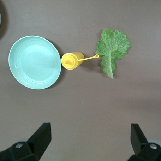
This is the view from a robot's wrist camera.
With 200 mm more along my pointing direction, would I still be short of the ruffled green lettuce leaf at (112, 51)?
Yes.
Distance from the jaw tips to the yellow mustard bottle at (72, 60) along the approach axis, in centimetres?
About 21 cm.
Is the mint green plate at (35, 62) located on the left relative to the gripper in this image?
Yes.
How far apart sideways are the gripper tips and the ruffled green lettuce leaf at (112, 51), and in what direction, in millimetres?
Right 55 mm.
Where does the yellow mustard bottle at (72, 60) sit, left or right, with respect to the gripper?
Left.
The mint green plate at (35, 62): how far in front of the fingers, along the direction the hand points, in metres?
About 0.37 m.
